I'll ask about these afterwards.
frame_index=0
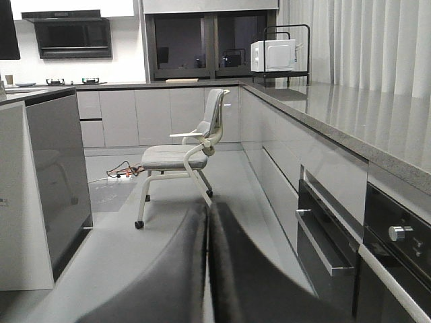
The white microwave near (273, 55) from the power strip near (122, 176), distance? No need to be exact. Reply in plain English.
Straight-line distance, the white microwave near (273, 55) to the power strip near (122, 176): 177 cm.
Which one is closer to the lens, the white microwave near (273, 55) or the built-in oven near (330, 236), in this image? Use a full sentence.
Comparing the white microwave near (273, 55) and the built-in oven near (330, 236), the smaller distance from the camera belongs to the built-in oven.
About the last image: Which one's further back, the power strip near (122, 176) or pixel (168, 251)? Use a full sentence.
Of the power strip near (122, 176) and pixel (168, 251), the one sitting further away is the power strip near (122, 176).
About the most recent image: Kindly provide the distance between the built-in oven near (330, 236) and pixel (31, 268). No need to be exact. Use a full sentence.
distance from the built-in oven near (330, 236) to pixel (31, 268) is roughly 137 cm
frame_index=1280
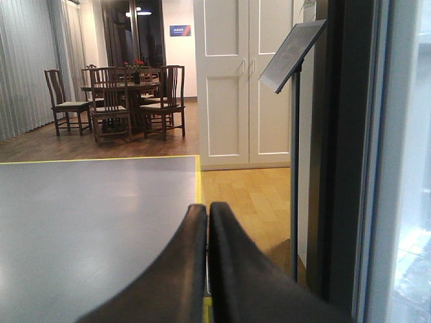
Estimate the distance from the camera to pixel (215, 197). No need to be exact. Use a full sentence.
Pixel (215, 197) appears at a camera distance of 271 cm.
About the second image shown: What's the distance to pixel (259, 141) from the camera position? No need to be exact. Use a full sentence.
Looking through the camera, pixel (259, 141) is about 335 cm away.
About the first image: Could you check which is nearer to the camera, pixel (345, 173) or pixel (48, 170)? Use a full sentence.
Looking at pixel (345, 173) and pixel (48, 170), the camera sits closer to pixel (345, 173).
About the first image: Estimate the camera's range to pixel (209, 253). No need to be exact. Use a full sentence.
Pixel (209, 253) is at a depth of 11 cm.
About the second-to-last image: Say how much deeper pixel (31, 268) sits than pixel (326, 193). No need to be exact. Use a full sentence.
Pixel (31, 268) sits deeper in the scene than pixel (326, 193), by 44 cm.
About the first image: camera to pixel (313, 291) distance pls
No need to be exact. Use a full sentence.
In camera coordinates, pixel (313, 291) has a depth of 144 cm.
